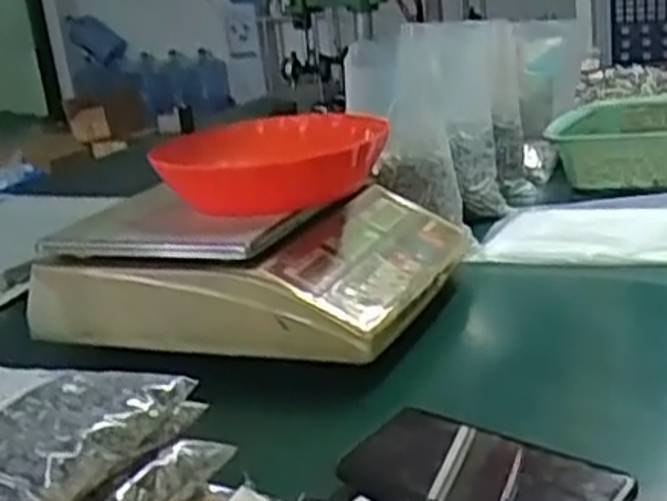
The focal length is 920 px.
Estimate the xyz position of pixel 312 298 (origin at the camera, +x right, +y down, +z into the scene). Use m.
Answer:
(-0.016, 0.036, 0.685)

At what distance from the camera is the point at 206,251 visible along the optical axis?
70.0 cm

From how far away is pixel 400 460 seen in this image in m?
0.542

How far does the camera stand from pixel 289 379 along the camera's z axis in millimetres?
728

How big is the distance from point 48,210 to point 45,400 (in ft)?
2.652

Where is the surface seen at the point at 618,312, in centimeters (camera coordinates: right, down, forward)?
(24.0, 5.2, 76.1)

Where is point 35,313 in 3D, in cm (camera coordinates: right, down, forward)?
(-25.3, 5.4, 79.3)

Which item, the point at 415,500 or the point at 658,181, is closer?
the point at 415,500

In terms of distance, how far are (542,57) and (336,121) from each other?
46.9 cm

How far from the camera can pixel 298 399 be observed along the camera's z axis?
72.8 centimetres

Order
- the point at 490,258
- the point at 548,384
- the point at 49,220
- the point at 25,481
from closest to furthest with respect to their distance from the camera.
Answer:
the point at 25,481 → the point at 548,384 → the point at 490,258 → the point at 49,220

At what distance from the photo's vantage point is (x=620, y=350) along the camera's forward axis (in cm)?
67.2

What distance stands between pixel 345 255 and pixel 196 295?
13.5cm

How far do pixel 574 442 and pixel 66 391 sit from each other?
316 millimetres

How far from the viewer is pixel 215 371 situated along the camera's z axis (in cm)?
74.4

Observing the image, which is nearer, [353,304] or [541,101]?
[353,304]

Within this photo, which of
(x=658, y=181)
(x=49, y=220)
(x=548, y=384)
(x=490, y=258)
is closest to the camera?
(x=548, y=384)

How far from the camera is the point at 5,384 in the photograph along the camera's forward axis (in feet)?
1.657

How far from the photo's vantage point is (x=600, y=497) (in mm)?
483

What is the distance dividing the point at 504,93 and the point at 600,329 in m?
0.454

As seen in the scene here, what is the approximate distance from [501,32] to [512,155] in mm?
148

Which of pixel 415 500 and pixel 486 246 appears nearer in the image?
pixel 415 500

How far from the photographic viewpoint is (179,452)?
1.672 ft
